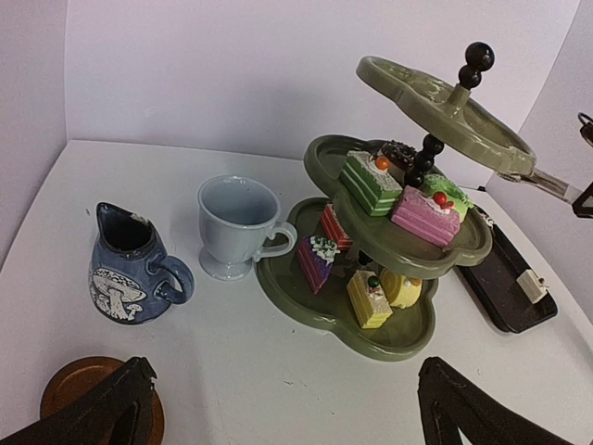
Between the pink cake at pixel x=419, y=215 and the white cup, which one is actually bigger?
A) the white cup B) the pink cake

A) the white cup

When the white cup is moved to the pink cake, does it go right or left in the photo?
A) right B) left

A) right

